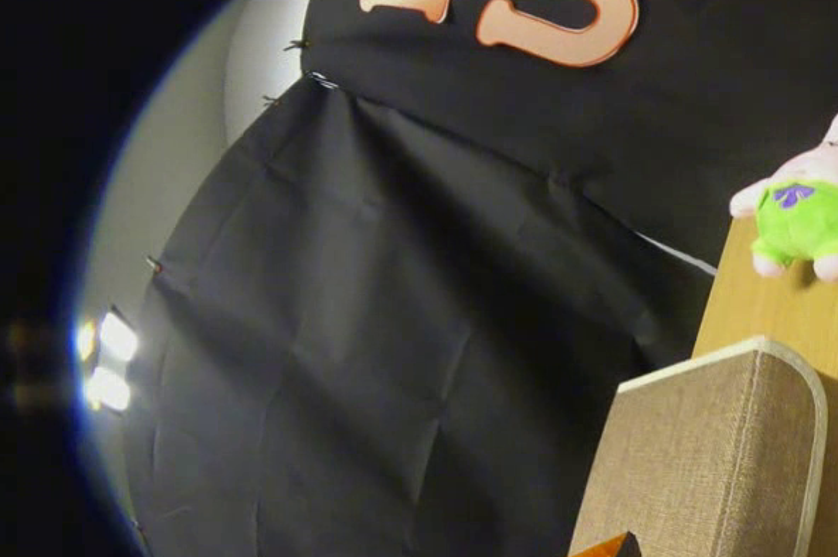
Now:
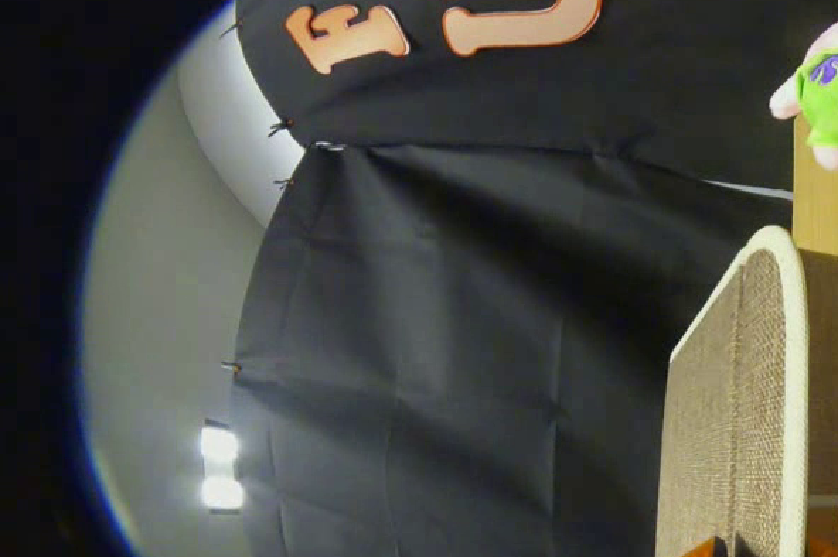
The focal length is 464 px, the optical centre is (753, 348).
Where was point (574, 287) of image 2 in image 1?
[488, 297]
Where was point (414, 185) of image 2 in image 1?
[379, 150]
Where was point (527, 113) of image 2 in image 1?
[509, 119]
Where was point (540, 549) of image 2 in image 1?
[393, 535]
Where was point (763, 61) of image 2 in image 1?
[732, 141]
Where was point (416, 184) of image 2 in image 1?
[382, 149]
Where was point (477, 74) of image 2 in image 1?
[485, 65]
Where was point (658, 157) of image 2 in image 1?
[603, 197]
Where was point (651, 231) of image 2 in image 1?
[573, 264]
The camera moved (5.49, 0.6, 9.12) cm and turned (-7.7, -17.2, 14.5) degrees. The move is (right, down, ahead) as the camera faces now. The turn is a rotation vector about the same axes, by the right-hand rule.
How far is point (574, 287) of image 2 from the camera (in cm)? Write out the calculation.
Same point in image 1: (488, 297)
Lens distortion: too large to triangulate
Depth ≈ 90.9 cm
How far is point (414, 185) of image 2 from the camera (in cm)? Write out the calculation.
Same point in image 1: (379, 150)
Lens distortion: too large to triangulate
Depth ≈ 85.6 cm
